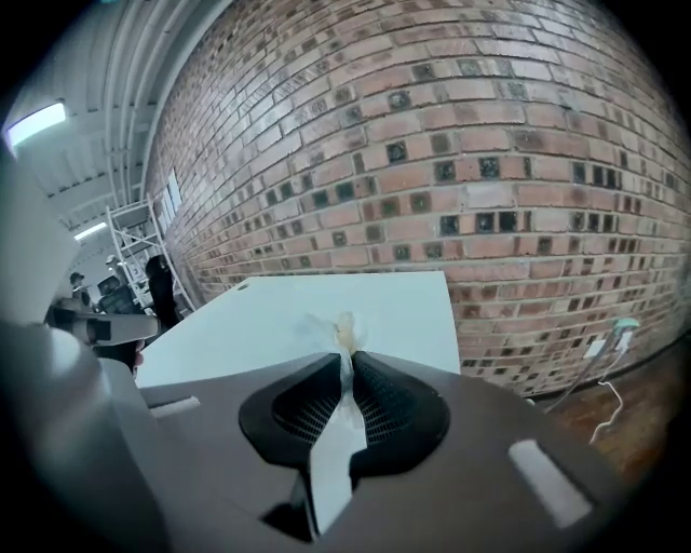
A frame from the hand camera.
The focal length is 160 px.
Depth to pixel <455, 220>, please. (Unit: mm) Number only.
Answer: 320
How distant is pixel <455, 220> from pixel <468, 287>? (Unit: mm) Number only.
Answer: 181
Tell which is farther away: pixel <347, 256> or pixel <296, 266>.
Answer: pixel <296, 266>
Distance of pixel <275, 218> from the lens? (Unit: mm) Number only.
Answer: 524
